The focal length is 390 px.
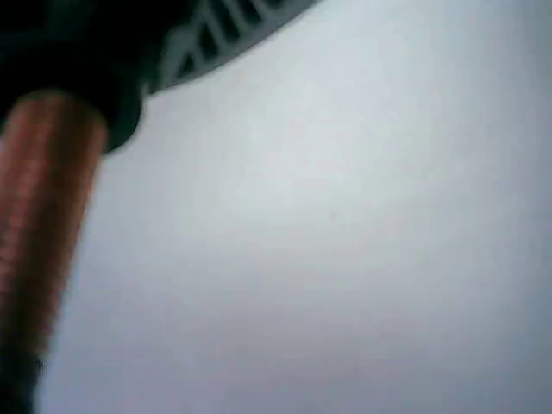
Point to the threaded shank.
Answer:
[42,225]

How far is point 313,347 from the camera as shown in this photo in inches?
8.34
